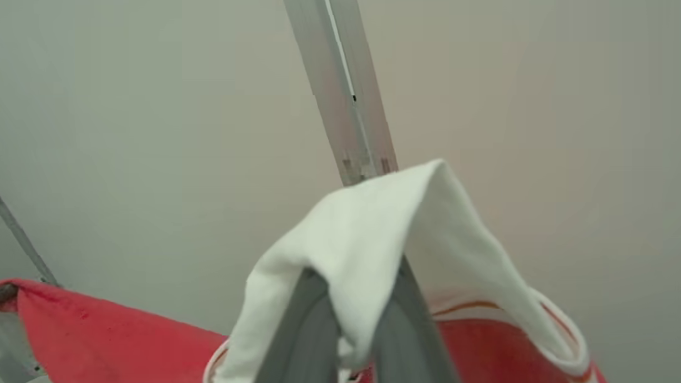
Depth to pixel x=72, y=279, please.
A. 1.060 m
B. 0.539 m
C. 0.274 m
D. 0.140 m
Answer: A. 1.060 m
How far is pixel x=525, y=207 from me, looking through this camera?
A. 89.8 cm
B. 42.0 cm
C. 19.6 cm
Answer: B. 42.0 cm
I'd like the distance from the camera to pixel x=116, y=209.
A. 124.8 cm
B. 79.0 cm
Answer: B. 79.0 cm
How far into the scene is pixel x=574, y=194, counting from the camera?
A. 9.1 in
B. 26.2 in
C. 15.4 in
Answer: C. 15.4 in
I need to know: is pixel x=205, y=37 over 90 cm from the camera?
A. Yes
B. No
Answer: B. No
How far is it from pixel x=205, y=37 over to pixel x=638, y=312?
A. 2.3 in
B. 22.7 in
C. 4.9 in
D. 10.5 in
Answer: B. 22.7 in
